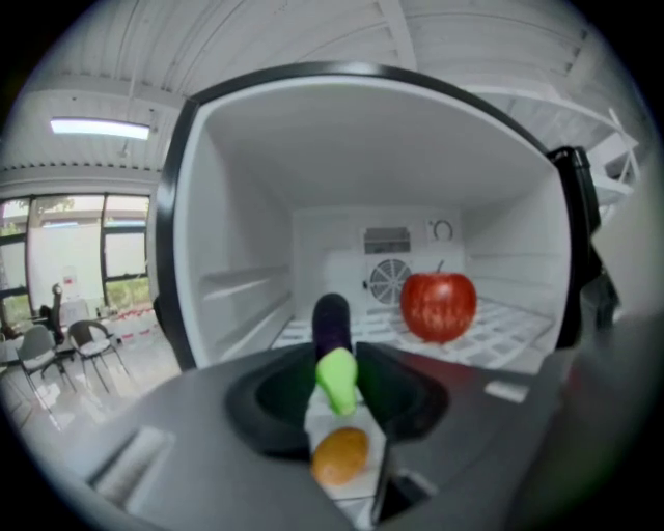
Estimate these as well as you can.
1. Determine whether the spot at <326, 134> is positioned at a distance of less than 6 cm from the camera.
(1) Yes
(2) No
(2) No
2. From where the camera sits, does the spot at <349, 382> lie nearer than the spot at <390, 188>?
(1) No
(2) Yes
(2) Yes
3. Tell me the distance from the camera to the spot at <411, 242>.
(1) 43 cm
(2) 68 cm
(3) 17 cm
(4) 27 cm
(4) 27 cm
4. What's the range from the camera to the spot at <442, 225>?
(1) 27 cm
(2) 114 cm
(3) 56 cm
(1) 27 cm
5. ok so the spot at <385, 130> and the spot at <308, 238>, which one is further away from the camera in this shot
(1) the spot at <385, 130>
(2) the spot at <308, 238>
(2) the spot at <308, 238>
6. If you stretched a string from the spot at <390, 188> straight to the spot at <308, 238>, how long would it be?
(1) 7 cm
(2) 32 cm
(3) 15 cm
(3) 15 cm
